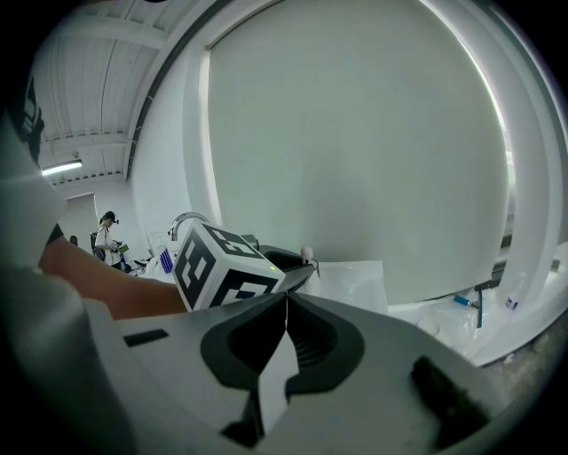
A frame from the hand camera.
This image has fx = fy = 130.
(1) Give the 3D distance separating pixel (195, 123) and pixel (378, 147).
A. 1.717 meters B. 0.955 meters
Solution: B
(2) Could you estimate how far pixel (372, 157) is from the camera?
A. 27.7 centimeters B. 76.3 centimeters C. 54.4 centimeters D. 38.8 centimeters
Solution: D
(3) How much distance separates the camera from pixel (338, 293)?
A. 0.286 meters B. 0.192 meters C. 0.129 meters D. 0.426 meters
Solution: A
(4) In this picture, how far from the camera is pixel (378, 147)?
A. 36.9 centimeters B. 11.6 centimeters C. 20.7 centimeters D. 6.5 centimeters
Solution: A
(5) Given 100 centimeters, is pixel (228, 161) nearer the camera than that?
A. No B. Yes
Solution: B
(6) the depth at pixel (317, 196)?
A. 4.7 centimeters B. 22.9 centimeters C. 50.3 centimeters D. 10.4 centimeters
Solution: C
